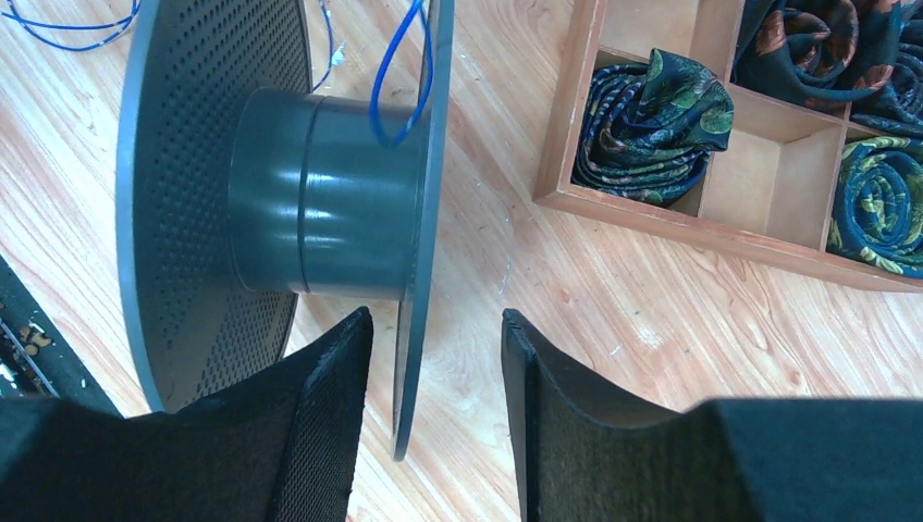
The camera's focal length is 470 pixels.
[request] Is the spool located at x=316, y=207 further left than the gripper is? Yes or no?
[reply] Yes
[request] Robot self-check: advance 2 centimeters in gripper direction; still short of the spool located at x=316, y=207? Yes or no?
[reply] Yes
